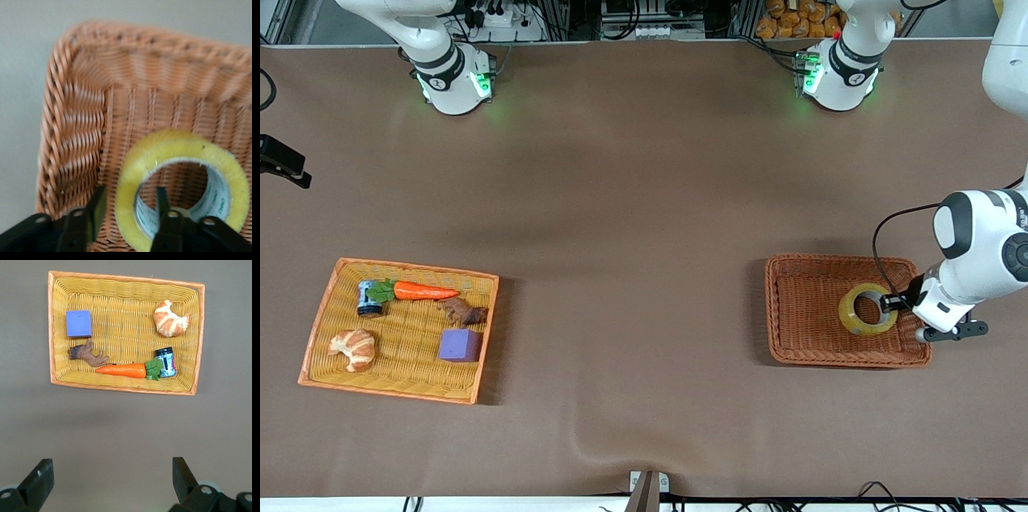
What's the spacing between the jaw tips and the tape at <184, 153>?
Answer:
~6.0 centimetres
